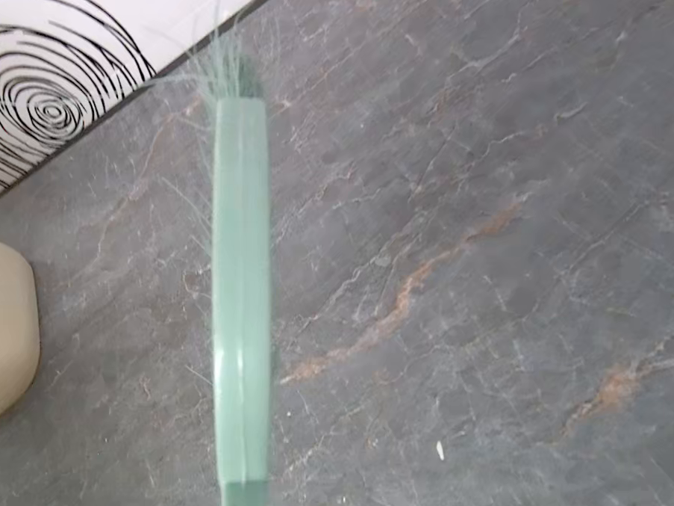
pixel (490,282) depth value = 29.8 cm
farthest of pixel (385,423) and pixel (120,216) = Pixel (120,216)
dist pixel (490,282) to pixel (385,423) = 9.4 cm
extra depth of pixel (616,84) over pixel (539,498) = 6.0 cm
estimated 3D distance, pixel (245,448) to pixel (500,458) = 21.7 cm
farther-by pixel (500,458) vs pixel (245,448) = 18.2 cm
